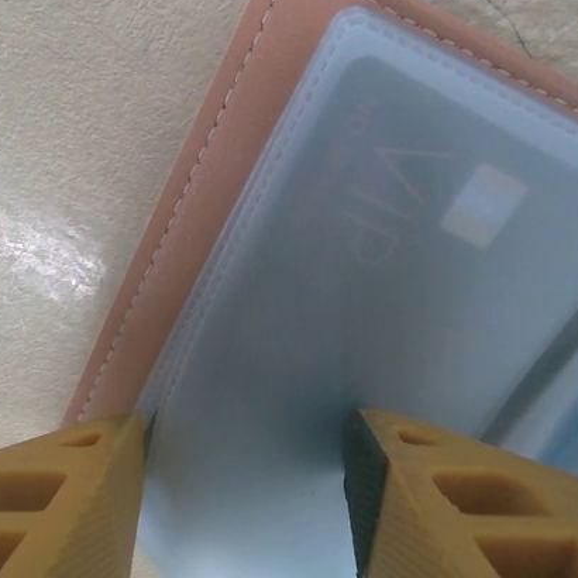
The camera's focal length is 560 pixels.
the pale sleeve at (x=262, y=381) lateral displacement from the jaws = right: 0.2 centimeters
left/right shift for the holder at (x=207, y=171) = left: 0.7 centimeters
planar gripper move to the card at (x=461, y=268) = right: 3.3 centimeters, up: 2.9 centimeters
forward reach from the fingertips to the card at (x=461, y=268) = 0.6 centimeters
